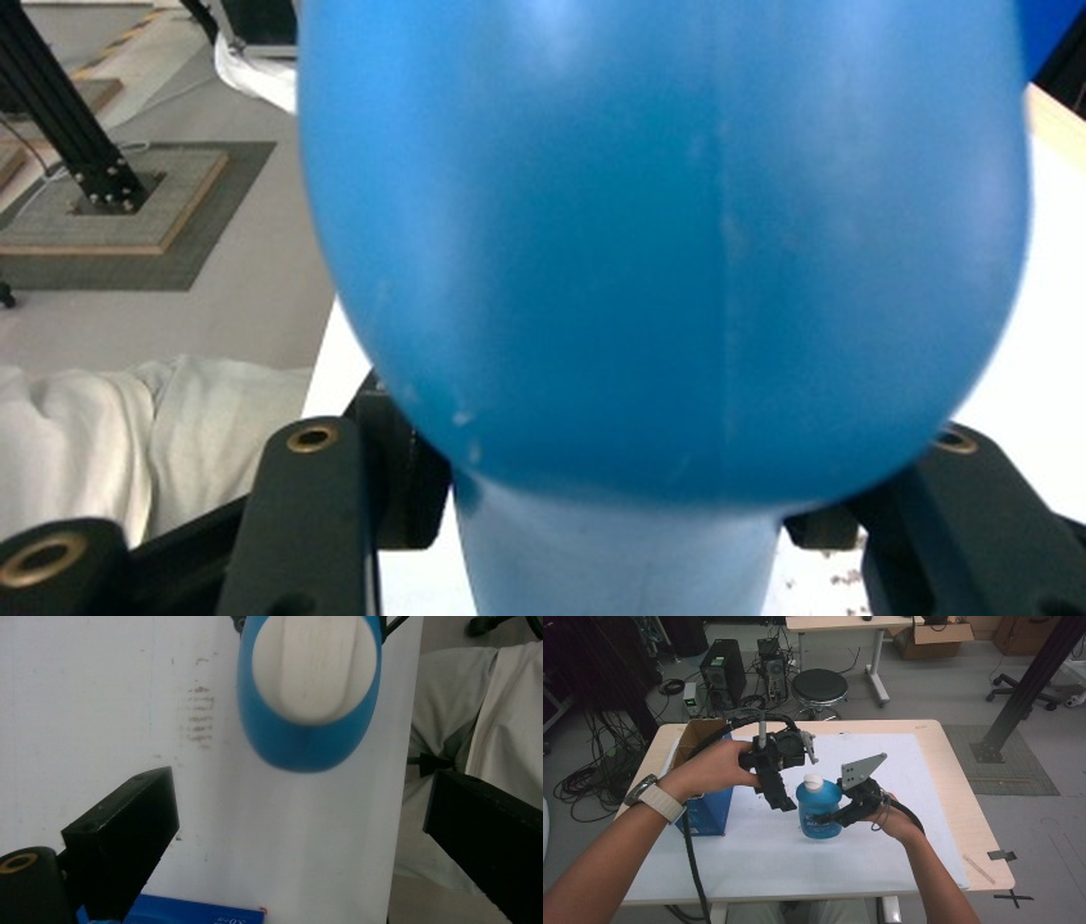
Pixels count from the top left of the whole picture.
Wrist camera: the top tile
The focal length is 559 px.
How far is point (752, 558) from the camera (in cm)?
7.8
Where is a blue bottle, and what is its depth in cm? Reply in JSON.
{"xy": [667, 258], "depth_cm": 4.4}
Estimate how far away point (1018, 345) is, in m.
0.286
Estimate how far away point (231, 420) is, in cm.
40.3
